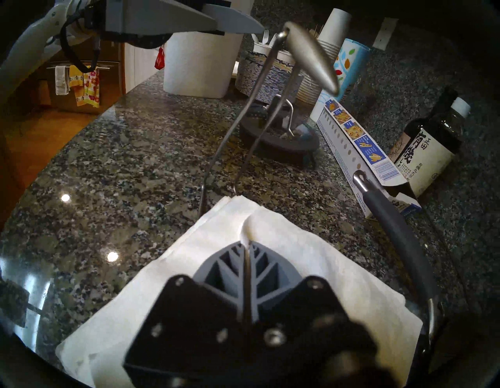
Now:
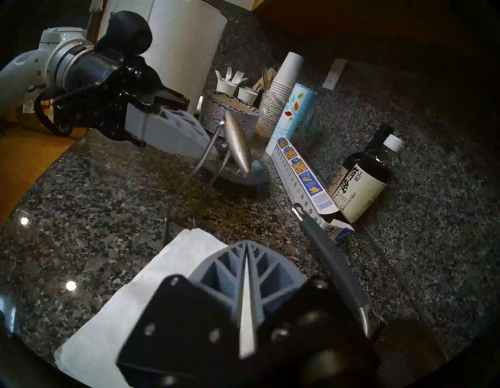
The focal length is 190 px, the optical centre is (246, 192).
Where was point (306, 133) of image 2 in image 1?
[355, 99]
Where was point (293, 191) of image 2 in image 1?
[346, 160]
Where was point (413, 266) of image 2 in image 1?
[472, 252]
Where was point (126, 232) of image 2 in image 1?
[158, 199]
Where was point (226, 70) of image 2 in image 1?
[262, 33]
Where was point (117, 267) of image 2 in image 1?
[147, 239]
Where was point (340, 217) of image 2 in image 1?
[407, 190]
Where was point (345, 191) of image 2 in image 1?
[409, 161]
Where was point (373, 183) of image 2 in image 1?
[442, 152]
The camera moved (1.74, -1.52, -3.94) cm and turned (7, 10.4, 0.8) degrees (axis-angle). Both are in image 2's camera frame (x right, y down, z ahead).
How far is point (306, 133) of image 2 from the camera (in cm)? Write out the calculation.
In image 1: (355, 99)
Lens distortion: too large to triangulate
Estimated depth ≈ 70.6 cm
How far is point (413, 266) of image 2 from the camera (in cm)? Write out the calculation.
In image 1: (472, 252)
Lens distortion: too large to triangulate
Estimated depth ≈ 29.8 cm
